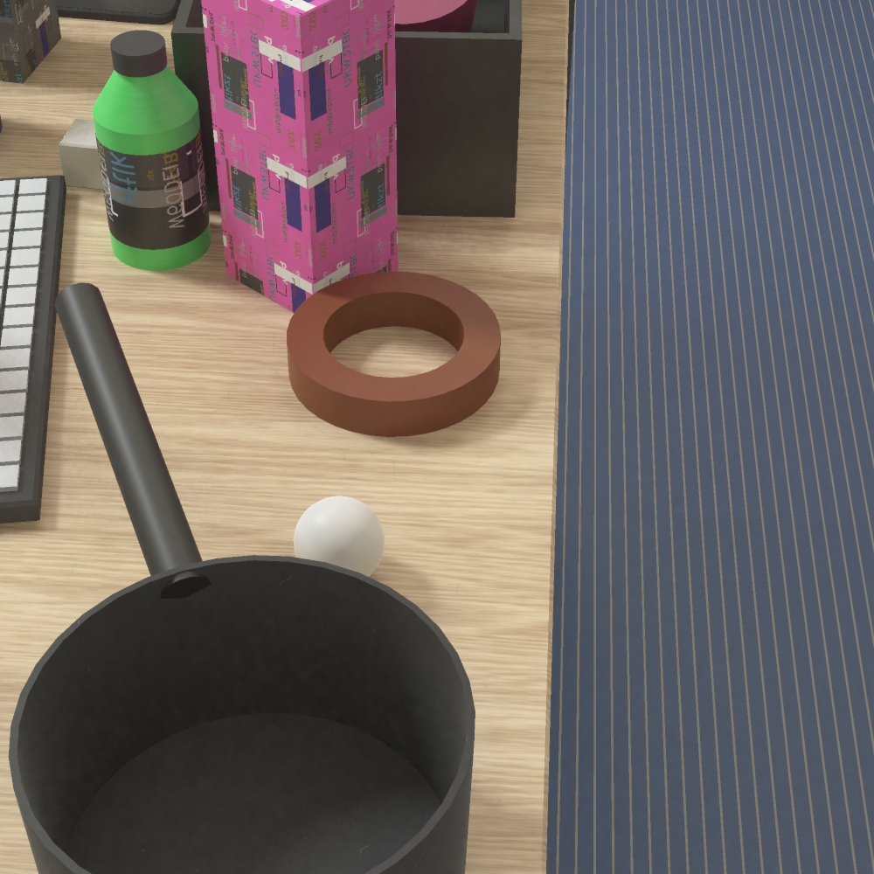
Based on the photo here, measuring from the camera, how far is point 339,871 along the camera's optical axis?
2.259 ft

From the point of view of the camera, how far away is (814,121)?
272.3 cm

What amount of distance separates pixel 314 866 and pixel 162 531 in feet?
0.486

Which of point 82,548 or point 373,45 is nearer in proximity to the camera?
point 82,548

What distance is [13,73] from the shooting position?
3.844 ft

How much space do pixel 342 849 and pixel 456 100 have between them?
0.478 m

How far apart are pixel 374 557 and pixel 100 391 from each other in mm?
147

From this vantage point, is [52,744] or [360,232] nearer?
[52,744]

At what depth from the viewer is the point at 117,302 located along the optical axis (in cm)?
98.5

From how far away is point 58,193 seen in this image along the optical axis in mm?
1047

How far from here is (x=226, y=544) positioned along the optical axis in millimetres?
836

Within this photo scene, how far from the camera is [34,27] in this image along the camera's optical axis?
46.39 inches

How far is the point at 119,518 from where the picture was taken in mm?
849

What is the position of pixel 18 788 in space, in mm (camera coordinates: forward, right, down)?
(606, -147, 124)

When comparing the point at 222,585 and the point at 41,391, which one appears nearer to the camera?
the point at 222,585

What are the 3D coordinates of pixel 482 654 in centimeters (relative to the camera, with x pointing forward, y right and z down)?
(78.3, 2.0, 9.9)

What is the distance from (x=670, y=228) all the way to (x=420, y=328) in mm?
1581

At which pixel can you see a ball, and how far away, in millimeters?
[341,535], 786 millimeters
